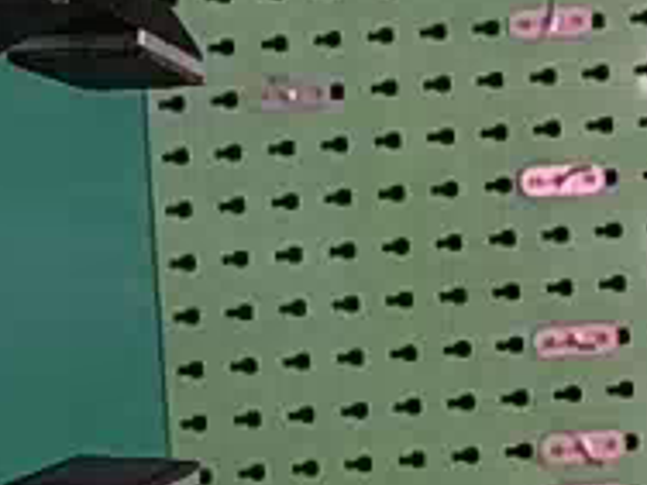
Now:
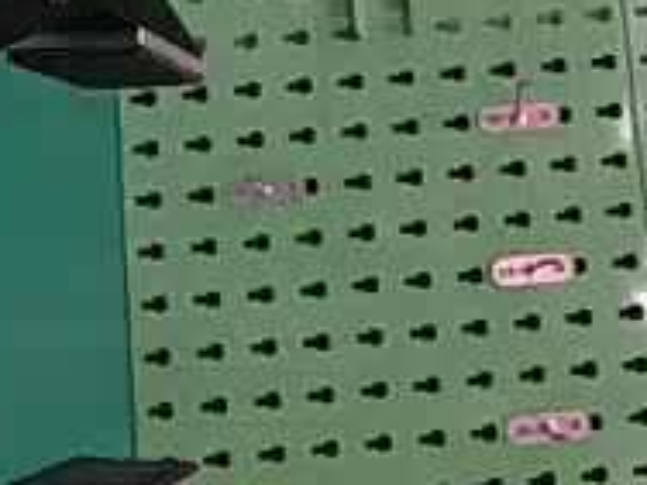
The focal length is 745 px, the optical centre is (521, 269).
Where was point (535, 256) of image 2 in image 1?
[564, 167]
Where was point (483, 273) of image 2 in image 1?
[511, 183]
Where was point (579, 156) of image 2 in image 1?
[612, 64]
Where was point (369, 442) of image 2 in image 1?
[395, 351]
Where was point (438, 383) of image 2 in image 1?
[465, 294]
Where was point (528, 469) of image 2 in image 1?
[554, 382]
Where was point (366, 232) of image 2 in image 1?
[393, 139]
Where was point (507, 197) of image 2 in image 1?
[537, 106]
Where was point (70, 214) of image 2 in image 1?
[93, 117]
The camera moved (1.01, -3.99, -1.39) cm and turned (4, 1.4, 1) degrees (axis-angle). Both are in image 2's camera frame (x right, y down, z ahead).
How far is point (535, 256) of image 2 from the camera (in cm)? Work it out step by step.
In image 1: (564, 167)
Lens distortion: small
With the camera's turn undone = (564, 167) rotated by (-4, -1.4, -1) degrees = (544, 219)
Disparity in y = 219 - 256 = -37 px
Pixels from centre = 219 - 269 = -50 px
Depth = (focal length × move down - pixels from centre × move ahead) / disparity = (745 × (-3.99) - (-50) × (-1.39)) / (-37) = (-2972.55 - 69.5) / (-37) = -3042.05 / (-37) = 82.2 cm
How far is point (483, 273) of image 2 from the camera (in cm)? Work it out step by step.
In image 1: (511, 183)
Lens distortion: small
With the camera's turn undone = (511, 183) rotated by (-4, -1.4, -1) degrees = (492, 236)
Disparity in y = 236 - 273 = -37 px
Pixels from centre = 236 - 269 = -33 px
Depth = (focal length × move down - pixels from centre × move ahead) / disparity = (745 × (-3.99) - (-33) × (-1.39)) / (-37) = (-2972.55 - 45.87) / (-37) = -3018.42 / (-37) = 81.6 cm
